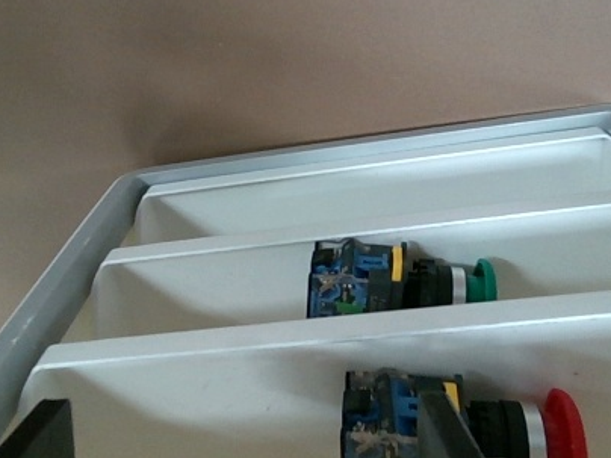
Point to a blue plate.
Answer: no blue plate visible
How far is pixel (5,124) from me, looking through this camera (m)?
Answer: 0.339
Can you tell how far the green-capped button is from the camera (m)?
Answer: 0.245
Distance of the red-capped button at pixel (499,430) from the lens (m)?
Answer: 0.196
